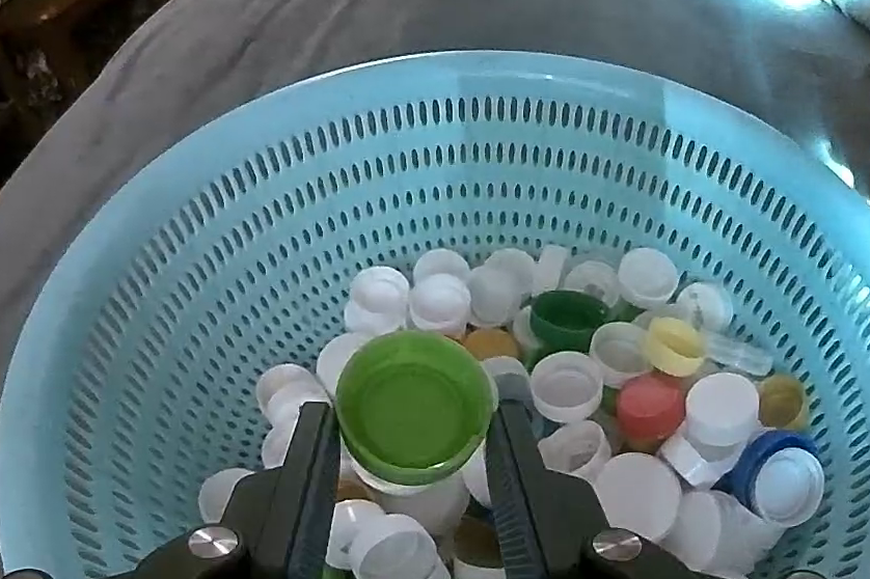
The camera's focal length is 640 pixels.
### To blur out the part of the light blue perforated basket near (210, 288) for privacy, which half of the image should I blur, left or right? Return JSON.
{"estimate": "left"}

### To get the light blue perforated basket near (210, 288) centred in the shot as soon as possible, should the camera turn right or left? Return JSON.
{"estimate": "left"}

